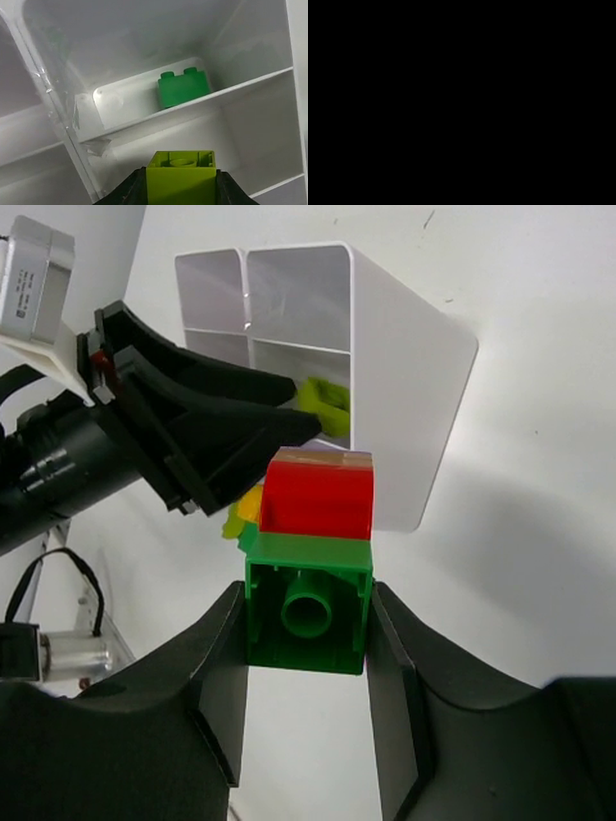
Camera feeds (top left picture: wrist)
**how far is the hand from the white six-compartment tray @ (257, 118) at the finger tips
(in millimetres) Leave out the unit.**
64

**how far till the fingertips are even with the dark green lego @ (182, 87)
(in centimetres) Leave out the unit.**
7.5

